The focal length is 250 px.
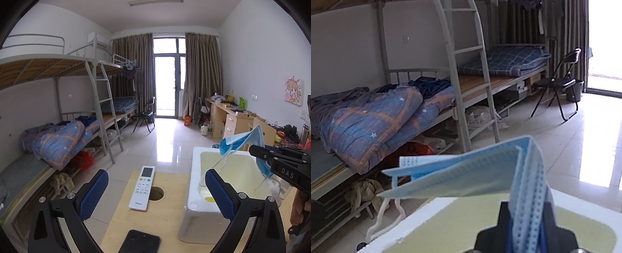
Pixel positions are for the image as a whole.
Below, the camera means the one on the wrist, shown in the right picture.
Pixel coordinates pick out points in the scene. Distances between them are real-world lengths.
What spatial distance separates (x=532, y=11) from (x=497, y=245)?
3.726m

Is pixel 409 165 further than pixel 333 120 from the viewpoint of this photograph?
No

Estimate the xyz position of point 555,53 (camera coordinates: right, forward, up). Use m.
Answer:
(1.229, 3.234, 1.064)

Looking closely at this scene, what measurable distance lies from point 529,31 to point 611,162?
2.431 meters

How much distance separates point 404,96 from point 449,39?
0.463m

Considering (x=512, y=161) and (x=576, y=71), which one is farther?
(x=576, y=71)

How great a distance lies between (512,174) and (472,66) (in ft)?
9.888

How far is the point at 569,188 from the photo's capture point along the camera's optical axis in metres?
1.494

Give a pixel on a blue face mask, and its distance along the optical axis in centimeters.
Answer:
[485, 174], 11.9 centimeters

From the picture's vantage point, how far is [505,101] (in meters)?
2.880

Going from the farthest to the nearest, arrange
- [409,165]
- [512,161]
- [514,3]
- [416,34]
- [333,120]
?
[514,3]
[416,34]
[333,120]
[409,165]
[512,161]

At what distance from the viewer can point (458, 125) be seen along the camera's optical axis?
79.47 inches

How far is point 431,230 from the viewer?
0.202 meters

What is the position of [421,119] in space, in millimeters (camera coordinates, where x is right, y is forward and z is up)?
(-297, 1579, 49)

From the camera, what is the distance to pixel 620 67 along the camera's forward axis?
2.894 m

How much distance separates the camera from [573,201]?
18.7 centimetres

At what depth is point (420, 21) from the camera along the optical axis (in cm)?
264.2

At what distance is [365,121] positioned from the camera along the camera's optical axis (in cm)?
124.1
